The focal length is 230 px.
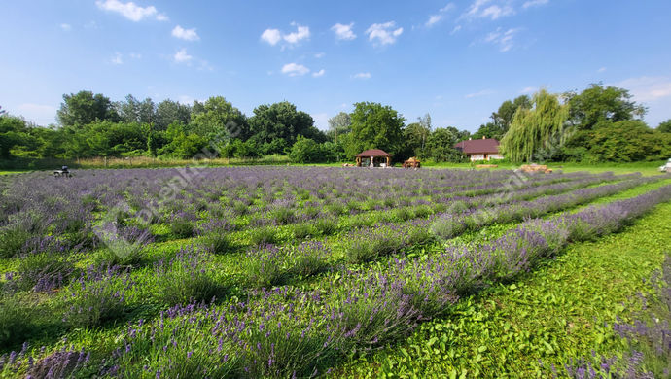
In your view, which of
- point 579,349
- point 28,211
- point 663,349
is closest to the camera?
point 663,349

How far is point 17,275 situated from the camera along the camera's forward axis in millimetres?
2590

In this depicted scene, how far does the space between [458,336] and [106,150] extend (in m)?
45.0

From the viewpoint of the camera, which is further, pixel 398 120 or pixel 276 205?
pixel 398 120

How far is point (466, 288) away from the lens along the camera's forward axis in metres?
2.76

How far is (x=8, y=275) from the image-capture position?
248cm

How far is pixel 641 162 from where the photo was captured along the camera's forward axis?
26500mm

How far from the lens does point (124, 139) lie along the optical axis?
3825cm

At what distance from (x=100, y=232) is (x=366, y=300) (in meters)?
4.81

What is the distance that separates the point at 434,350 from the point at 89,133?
51022 millimetres

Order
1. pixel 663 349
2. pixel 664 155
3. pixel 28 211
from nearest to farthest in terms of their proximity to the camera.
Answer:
1. pixel 663 349
2. pixel 28 211
3. pixel 664 155

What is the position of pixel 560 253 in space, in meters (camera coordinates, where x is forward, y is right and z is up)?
(3.97, 3.83, -1.08)

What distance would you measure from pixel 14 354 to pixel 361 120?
49.4 meters

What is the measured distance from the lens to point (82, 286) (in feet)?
7.45

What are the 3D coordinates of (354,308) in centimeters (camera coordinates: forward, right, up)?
(204, 17, -104)

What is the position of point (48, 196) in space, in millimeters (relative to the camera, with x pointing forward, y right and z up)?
(6602, -8129, -206)

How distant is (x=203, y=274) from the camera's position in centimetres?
262

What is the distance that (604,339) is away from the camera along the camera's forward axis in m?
2.10

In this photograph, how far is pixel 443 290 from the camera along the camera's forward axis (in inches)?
97.3

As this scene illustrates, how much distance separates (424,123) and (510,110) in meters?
26.7

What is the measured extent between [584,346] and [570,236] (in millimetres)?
3350

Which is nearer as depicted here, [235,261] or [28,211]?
[235,261]

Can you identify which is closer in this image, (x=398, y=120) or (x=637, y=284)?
(x=637, y=284)
